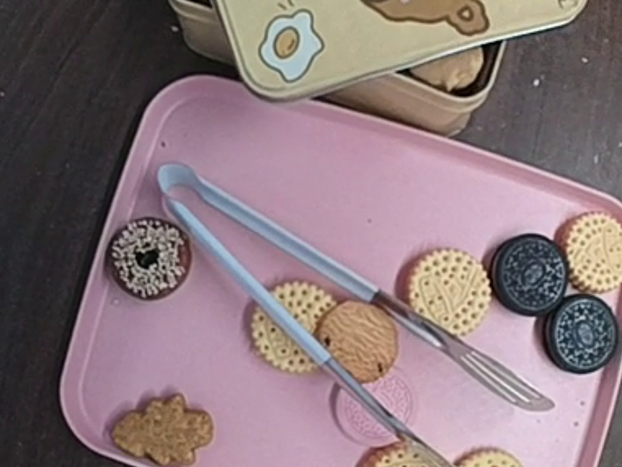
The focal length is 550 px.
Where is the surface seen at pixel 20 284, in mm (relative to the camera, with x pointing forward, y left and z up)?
(295, 173, -29)

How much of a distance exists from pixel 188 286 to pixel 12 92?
0.586ft

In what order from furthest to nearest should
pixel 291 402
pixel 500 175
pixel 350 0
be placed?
pixel 500 175, pixel 291 402, pixel 350 0

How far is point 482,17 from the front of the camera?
0.249 meters

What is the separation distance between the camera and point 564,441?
0.282 m

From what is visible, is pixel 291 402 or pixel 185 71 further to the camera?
pixel 185 71

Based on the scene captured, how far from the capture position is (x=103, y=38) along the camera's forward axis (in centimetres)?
32.2

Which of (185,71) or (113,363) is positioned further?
(185,71)

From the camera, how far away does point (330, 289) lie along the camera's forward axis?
0.962ft

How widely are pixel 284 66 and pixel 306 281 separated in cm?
11.1

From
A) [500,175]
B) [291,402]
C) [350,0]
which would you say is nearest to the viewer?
[350,0]

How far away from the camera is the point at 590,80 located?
12.72 inches

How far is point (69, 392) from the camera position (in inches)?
10.89

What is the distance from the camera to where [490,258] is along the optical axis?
0.299 meters

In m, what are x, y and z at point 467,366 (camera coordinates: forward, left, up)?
(0.281, -0.084, -0.071)

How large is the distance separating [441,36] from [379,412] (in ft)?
0.597

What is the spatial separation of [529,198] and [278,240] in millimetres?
148

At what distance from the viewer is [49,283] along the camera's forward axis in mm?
296

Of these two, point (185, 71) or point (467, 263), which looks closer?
point (467, 263)

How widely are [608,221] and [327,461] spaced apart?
8.36 inches

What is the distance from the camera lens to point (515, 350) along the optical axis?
0.952ft

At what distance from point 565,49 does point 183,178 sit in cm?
25.8

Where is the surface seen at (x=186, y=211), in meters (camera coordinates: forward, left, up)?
(0.275, 0.063, 0.011)
